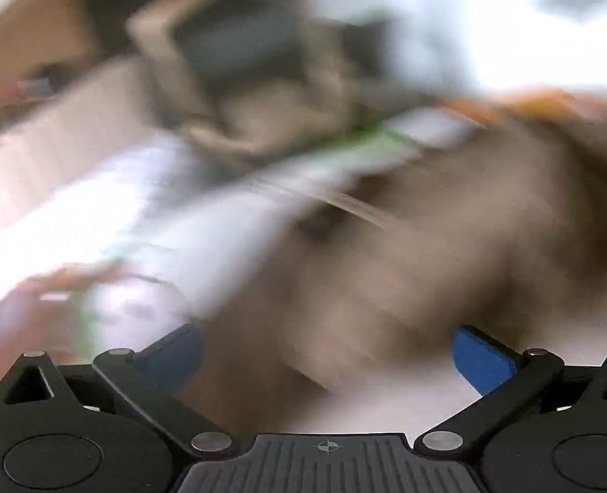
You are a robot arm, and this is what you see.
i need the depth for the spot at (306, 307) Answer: 25.9 centimetres
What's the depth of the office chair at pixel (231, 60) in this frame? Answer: 99.9 centimetres
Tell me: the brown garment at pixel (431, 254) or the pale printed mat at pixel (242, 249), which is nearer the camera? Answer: the brown garment
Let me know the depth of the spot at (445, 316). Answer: 21.2 centimetres
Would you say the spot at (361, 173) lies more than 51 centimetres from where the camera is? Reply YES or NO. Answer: NO
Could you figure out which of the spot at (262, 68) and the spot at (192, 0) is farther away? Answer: the spot at (262, 68)
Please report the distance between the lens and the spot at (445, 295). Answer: 22.4 centimetres
